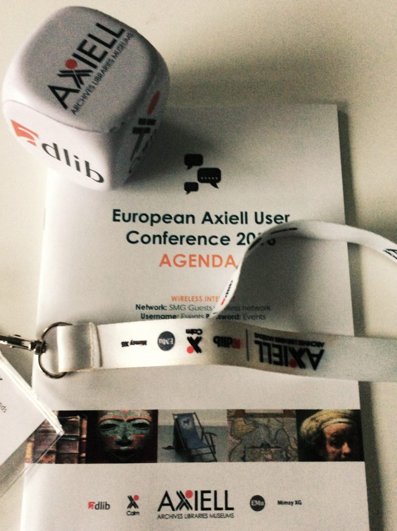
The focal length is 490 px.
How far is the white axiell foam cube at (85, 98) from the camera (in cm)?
21.9
